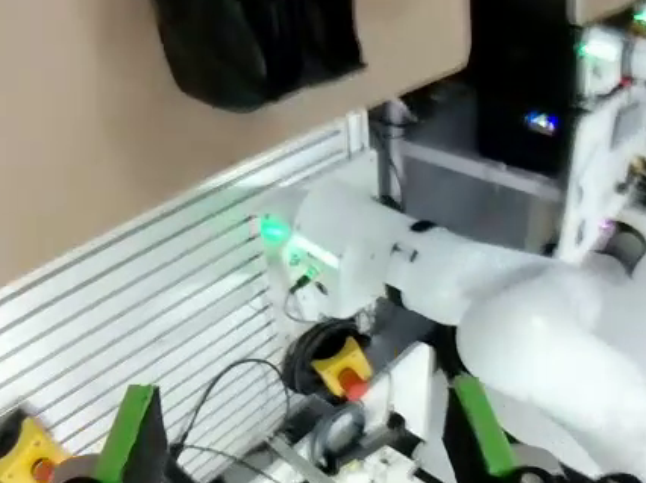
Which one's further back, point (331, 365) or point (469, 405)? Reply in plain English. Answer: It's point (331, 365).
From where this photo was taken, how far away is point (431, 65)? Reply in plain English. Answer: Roughly 651 mm.
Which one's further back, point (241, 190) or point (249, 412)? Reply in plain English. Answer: That's point (249, 412).
